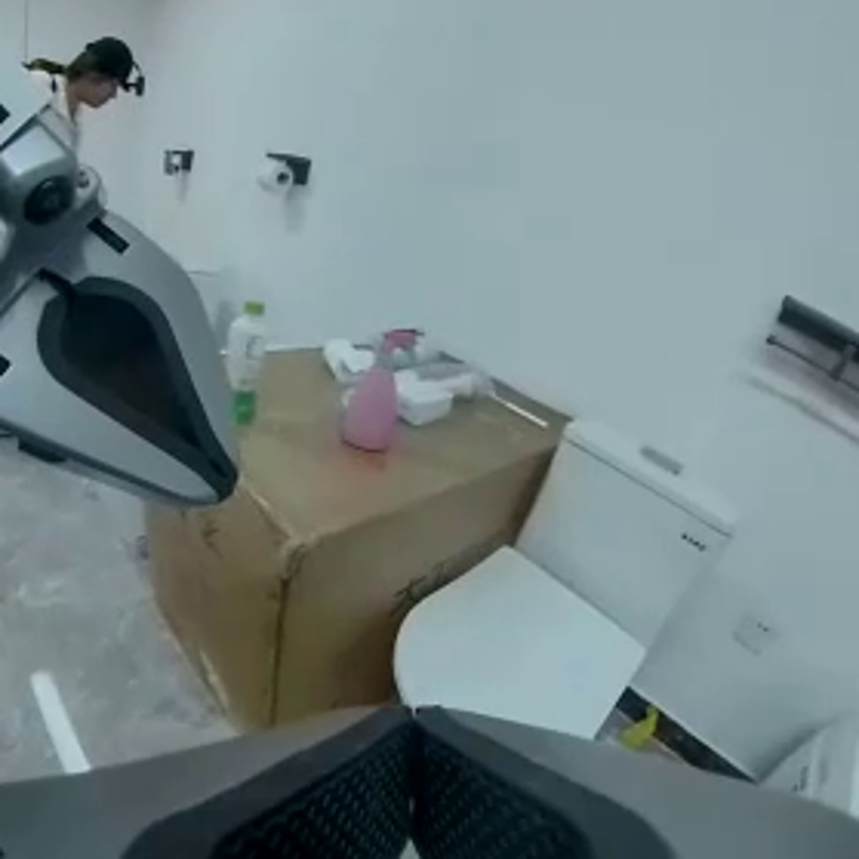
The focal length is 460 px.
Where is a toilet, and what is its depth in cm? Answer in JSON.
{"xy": [540, 635], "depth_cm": 80.7}
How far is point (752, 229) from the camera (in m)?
0.735
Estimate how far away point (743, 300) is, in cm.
78.8
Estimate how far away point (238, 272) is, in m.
1.983
